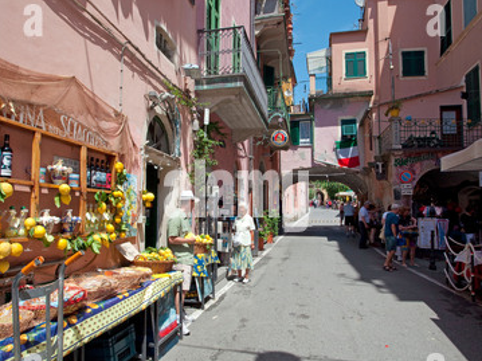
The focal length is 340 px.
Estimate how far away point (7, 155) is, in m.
2.816
